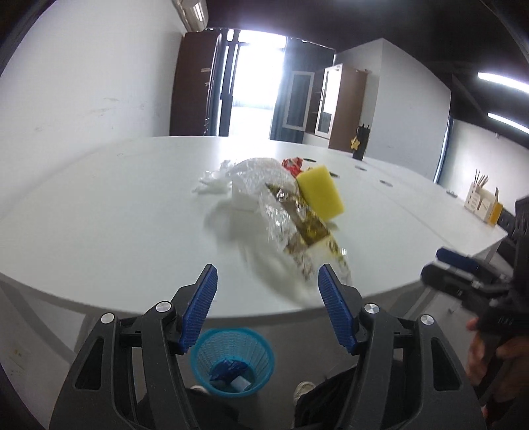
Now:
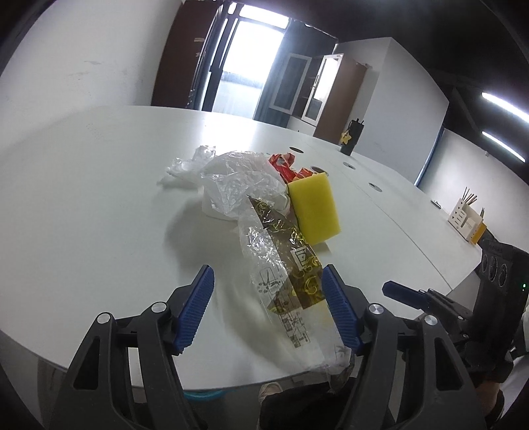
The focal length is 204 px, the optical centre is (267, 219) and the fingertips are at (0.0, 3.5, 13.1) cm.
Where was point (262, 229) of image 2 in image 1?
[275, 201]
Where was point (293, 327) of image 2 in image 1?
[303, 264]
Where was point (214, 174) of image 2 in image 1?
[238, 172]
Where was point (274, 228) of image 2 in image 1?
[285, 200]
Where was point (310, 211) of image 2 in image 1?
[316, 195]
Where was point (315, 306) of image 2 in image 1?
[317, 244]
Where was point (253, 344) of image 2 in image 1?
[275, 286]
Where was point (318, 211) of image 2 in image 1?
[321, 194]
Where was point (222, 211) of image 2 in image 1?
[246, 193]
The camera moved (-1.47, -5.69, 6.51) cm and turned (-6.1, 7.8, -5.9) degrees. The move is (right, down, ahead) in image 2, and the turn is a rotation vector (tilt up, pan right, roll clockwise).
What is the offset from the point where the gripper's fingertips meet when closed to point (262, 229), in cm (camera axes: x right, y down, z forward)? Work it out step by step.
In image 1: (275, 201)
Lens distortion: small
Corrected for the turn = (275, 201) rotated by (6.1, -7.8, 5.9) degrees = (250, 178)
Disparity in y = 178 - 229 = -51 px
Pixels from centre = 178 - 219 = -41 px
Depth = (focal length * move down - pixels from centre * move ahead) / disparity = (204 * (-5.69) - (-41) * 6.51) / (-51) = (-1160.76 - (-266.91)) / (-51) = -893.85 / (-51) = 17.5 cm
Right of the camera = (x - centre x) * depth / focal length = (262 - 267) * 17.5 / 204 = -0.4 cm
Down from the camera = (y - centre y) * depth / focal length = (229 - 219) * 17.5 / 204 = 0.9 cm
Offset = (right, down, depth) - fingertips = (-0.4, 0.9, 17.5) - (0.0, 3.5, 13.1) = (-0.4, -2.6, 4.4) cm
Between the fingers? no
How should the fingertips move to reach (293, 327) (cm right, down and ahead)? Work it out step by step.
In image 1: (303, 264)
Lens distortion: too large to triangulate
Depth by eye: about 13.8 cm
Right of the camera: about 2.0 cm
Down from the camera: about 8.2 cm
Offset = (right, down, depth) - fingertips = (2.0, 8.2, 13.8) - (0.0, 3.5, 13.1) = (2.0, 4.7, 0.7) cm
Between the fingers? no
